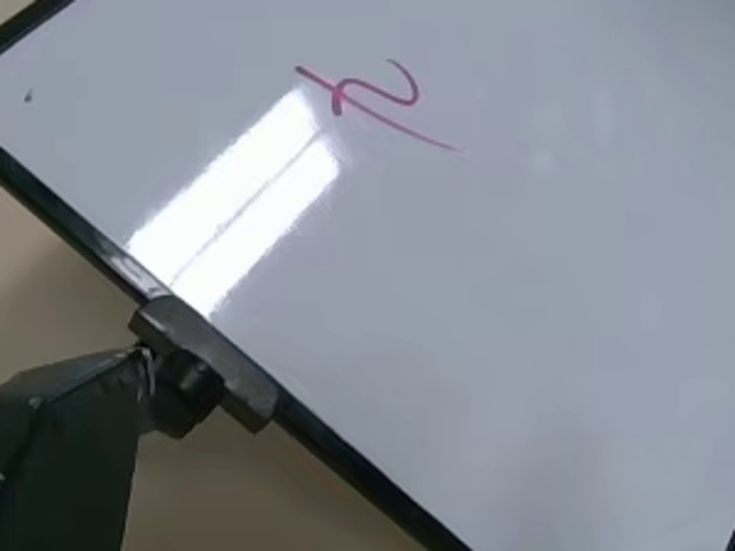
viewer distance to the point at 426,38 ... 0.243m
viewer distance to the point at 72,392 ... 0.081m
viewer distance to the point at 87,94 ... 0.201m
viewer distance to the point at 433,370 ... 0.209m
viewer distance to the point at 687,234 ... 0.252m
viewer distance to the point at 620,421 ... 0.222m
